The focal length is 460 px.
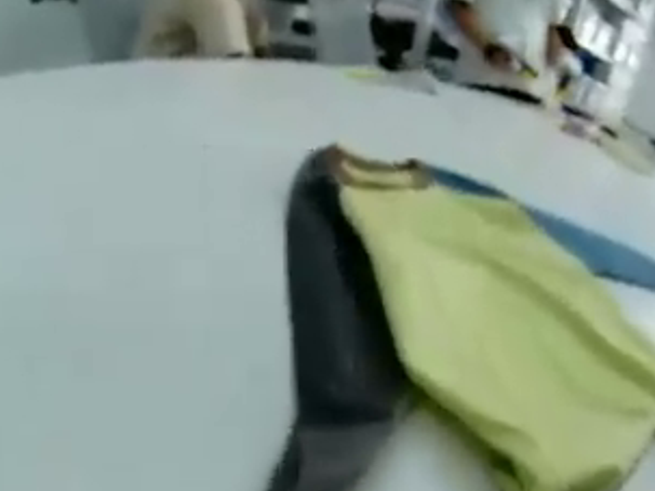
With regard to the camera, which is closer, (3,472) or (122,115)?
(3,472)

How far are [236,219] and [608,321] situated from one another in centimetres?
34.7

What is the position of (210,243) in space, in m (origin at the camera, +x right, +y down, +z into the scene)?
(-0.089, -0.003, 0.347)

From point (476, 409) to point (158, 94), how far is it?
67.9cm

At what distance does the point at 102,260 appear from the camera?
30.3 centimetres

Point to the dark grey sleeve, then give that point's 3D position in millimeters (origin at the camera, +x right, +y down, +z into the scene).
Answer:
(331,314), at (3, 43, 287)

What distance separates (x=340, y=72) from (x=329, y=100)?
13.87 inches

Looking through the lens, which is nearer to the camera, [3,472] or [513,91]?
[3,472]

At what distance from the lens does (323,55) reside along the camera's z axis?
1.70m

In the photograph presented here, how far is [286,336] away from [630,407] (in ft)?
0.83

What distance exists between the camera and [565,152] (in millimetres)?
995

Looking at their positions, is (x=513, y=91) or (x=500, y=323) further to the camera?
(x=513, y=91)

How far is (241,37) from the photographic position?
113.7 cm

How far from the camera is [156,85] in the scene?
2.452 feet

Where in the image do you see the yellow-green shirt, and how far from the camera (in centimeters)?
(504, 314), 33.6 centimeters

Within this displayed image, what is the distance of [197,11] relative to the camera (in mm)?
1132

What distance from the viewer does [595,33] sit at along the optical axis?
3.30 meters

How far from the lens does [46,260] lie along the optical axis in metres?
0.29

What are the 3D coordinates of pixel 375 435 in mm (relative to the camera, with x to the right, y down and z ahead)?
(27, 97, 224)
